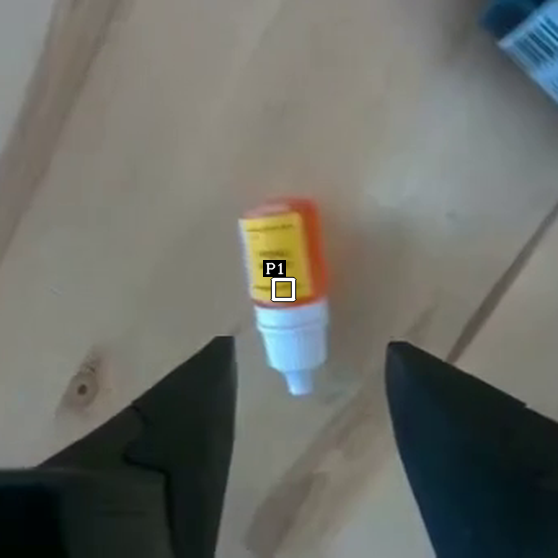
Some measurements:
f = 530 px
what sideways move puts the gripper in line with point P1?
left by 0.6 cm
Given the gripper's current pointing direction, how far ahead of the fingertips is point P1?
1.5 cm
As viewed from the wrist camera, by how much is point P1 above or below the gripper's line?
up by 1.0 cm
